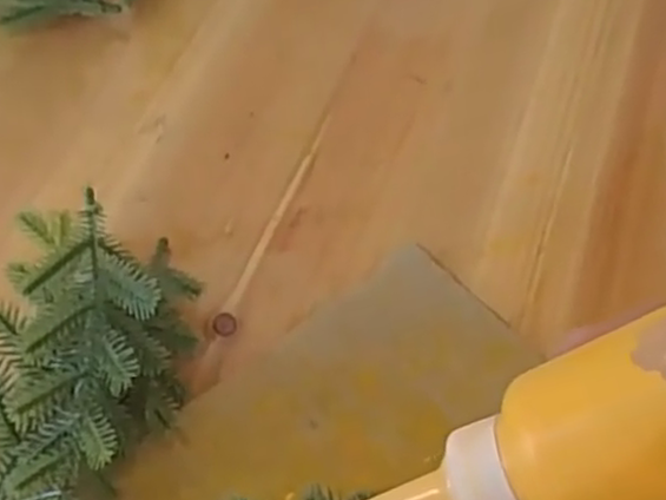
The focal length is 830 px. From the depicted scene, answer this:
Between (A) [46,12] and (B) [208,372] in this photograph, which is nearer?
(B) [208,372]

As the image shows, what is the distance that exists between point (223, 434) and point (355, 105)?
18.0cm

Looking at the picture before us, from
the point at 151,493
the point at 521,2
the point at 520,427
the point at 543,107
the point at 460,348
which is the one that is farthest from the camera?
the point at 521,2

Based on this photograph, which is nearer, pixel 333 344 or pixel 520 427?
pixel 520 427

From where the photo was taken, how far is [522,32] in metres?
0.431

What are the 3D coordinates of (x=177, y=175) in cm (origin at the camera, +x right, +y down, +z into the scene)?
(-7.1, -3.4, 37.8)

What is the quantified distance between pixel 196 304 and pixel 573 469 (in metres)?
0.184

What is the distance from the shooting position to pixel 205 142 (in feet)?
1.276

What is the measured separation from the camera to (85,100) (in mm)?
413

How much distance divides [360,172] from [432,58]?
3.30 inches

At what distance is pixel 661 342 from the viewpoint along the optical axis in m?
0.188

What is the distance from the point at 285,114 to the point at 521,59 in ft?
0.407

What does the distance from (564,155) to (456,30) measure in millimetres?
95

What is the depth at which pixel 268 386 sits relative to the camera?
0.312 meters

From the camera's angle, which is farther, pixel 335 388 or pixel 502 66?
pixel 502 66

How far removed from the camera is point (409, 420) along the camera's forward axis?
30.0 centimetres

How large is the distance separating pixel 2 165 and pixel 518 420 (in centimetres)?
28.5

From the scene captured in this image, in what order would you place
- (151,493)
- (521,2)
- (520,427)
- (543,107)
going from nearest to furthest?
(520,427) → (151,493) → (543,107) → (521,2)

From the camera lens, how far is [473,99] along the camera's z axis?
0.406 meters

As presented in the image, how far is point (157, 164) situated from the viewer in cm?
38.2

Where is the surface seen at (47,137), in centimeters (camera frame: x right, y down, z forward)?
(-13.8, -5.4, 39.8)

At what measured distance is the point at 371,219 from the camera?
365 millimetres

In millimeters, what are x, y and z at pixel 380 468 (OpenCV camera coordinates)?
(17, 77, 289)
